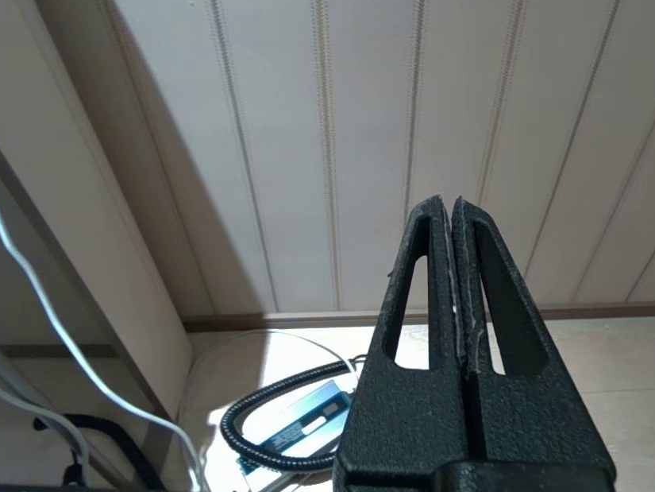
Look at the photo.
depth of the spot at (594, 238)	80cm
farther item, the spot at (632, 417) vs the spot at (198, 400)	the spot at (198, 400)
distance the spot at (198, 400) to the spot at (632, 417)	76cm
front-most of the spot at (170, 451), the spot at (599, 209)	the spot at (599, 209)
farthest of the spot at (178, 216) and the spot at (120, 293)	the spot at (178, 216)
the spot at (594, 238)–the spot at (178, 216) distance	70cm
the spot at (120, 293) / the spot at (599, 209) distance	73cm
